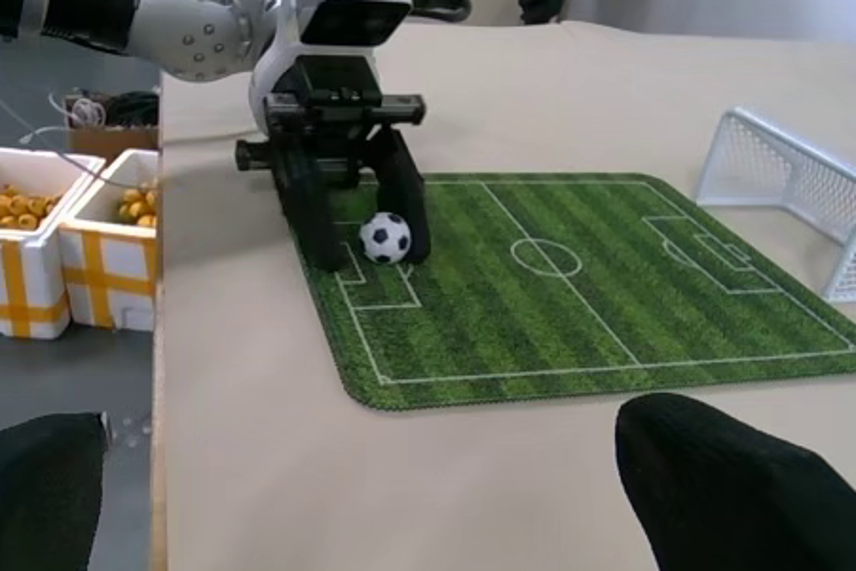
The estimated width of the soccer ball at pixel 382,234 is 23mm.
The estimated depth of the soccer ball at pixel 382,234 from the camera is 327mm.
